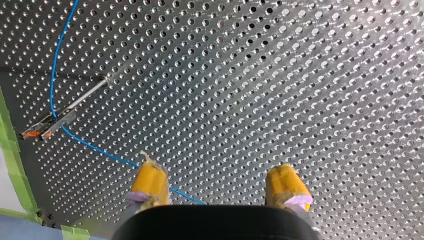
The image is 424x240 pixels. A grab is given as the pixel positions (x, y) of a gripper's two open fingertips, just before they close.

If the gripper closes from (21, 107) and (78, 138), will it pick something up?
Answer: Yes

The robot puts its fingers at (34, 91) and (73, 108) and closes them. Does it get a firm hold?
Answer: No

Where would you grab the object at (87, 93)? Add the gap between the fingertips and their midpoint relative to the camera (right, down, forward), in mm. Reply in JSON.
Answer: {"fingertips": [[37, 109], [64, 136]], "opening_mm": 43, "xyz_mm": [-194, -6, 363]}

